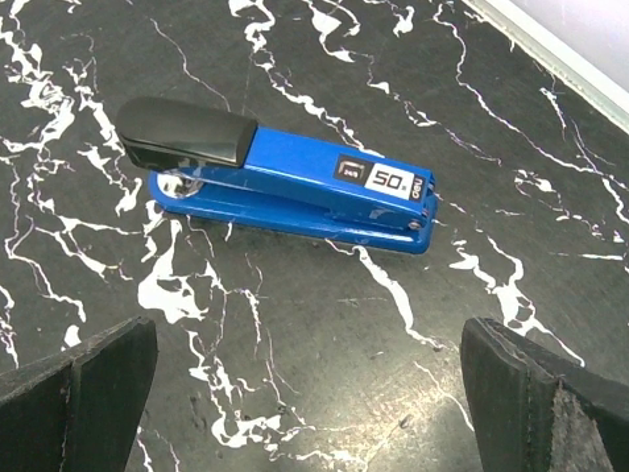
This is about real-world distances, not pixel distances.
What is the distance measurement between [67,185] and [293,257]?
0.142m

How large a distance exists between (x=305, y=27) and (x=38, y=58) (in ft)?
0.581

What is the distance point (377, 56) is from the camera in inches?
12.06

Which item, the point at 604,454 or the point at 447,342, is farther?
the point at 447,342

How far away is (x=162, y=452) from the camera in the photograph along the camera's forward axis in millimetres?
228

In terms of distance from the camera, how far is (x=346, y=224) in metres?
0.252

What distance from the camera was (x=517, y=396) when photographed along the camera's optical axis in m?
0.104

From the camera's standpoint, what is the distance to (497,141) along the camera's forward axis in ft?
0.883

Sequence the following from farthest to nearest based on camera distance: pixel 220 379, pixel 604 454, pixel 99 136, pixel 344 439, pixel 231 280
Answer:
pixel 99 136 → pixel 231 280 → pixel 220 379 → pixel 344 439 → pixel 604 454

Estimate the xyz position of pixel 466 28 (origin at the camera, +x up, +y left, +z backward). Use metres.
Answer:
(0.121, -0.089, -0.305)

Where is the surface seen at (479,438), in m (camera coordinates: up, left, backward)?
(-0.052, -0.042, -0.128)

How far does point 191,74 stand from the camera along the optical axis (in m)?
0.324

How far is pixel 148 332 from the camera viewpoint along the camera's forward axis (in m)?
0.141

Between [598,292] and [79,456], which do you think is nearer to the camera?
[79,456]

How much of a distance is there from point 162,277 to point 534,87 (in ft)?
0.727

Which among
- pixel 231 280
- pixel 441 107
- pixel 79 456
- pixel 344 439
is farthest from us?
pixel 441 107

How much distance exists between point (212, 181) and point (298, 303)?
0.232 feet

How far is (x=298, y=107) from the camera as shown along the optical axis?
0.982 ft

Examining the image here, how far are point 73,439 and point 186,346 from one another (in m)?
0.153

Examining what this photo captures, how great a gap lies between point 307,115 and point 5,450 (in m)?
0.245

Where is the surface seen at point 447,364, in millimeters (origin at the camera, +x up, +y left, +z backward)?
(-57, -59, -225)

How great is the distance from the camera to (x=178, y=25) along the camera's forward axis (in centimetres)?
34.4

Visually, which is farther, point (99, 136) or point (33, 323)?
point (99, 136)
